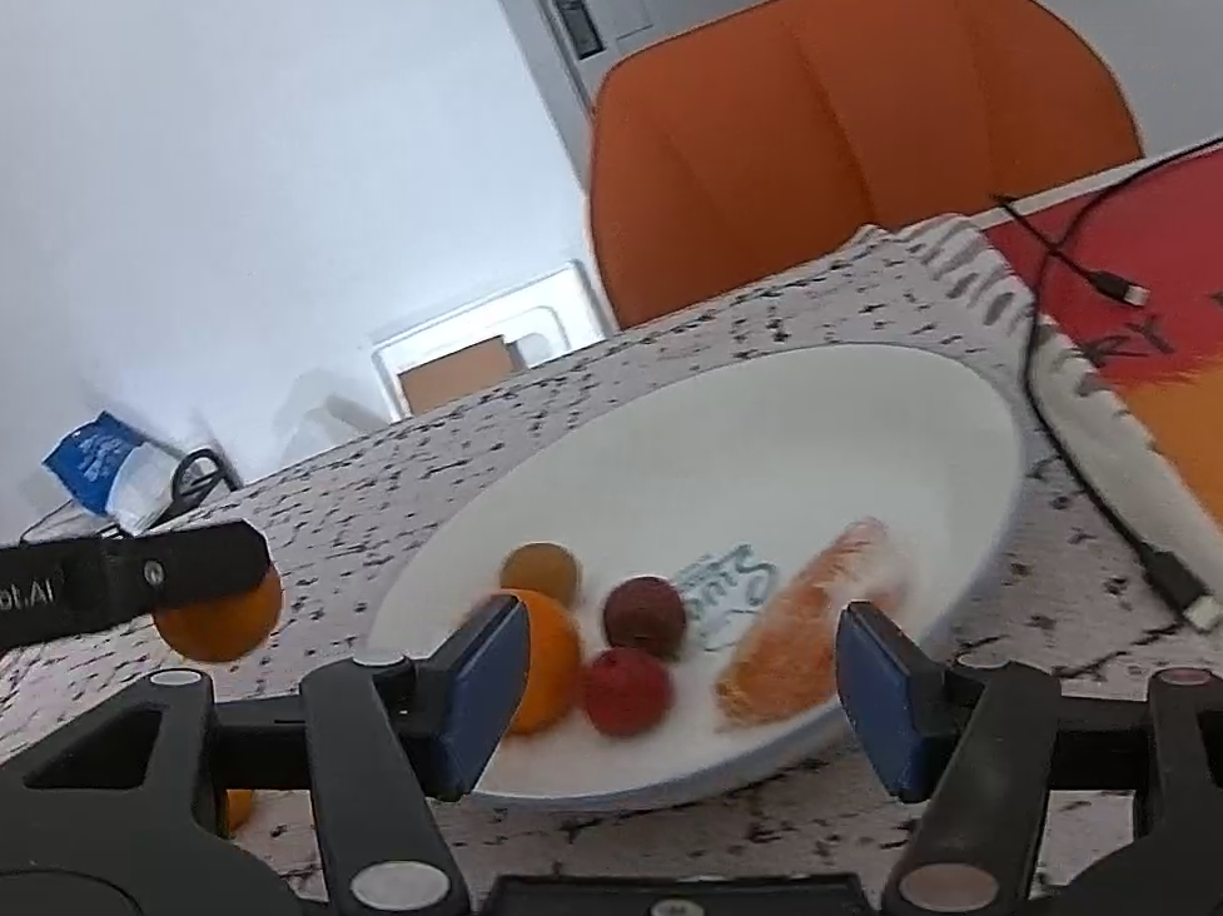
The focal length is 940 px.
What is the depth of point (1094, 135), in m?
0.694
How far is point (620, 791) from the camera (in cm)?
17.9
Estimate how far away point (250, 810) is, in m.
0.271
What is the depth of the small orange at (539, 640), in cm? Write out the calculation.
True size ≈ 3.7 cm
Edge pixels: (535, 592), (548, 725)
Size in pixels = √((548 - 535)² + (725 - 592)²) = 134 px
Depth = focal length × true size / size in pixels = 940 × 3.7 / 134 = 26.0 cm
